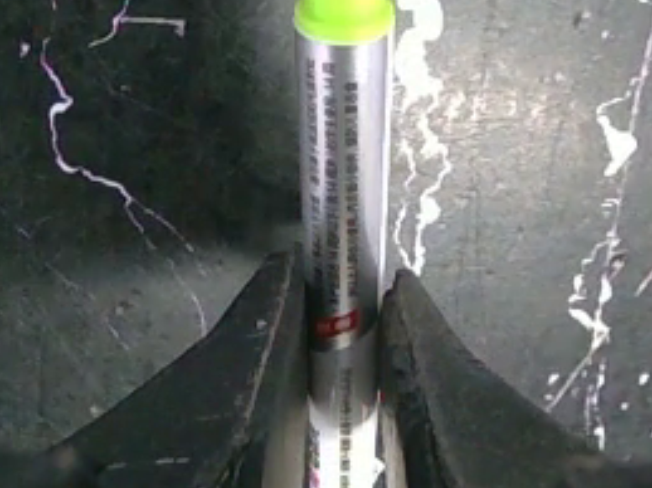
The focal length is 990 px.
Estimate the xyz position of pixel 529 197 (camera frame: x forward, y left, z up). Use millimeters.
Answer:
(171, -36, 8)

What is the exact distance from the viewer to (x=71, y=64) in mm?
145

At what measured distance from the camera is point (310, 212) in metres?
0.12

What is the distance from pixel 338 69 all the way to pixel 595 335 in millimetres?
102

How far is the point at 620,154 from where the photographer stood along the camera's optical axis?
17.0 centimetres

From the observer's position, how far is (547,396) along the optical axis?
7.63 inches

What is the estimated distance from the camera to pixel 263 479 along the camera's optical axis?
70 mm

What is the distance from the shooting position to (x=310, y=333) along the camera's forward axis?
0.354 ft

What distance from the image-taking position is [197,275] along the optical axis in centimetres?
16.7

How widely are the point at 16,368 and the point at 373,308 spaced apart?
6.9 centimetres

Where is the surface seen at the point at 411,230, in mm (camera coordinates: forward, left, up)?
(170, -15, 3)

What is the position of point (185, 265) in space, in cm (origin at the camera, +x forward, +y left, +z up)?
(16.5, 2.3, -0.3)

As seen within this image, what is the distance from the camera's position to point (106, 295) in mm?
166

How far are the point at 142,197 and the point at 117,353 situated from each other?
0.03 m

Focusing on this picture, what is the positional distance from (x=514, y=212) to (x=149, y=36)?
0.228ft

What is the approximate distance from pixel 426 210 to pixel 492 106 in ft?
0.07

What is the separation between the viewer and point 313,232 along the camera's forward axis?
0.408ft
